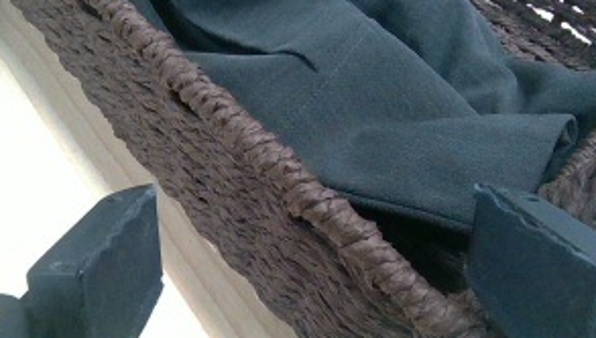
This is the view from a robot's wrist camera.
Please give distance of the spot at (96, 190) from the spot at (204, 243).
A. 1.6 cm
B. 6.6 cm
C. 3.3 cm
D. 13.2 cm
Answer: B
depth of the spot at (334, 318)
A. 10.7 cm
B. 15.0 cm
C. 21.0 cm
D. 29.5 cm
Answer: B
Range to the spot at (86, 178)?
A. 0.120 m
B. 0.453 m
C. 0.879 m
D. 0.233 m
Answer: D
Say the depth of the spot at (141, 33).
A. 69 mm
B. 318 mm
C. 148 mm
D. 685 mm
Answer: C
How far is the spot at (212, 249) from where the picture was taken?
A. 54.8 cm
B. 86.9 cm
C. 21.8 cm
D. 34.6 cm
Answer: C
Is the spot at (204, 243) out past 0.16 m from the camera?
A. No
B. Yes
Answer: B
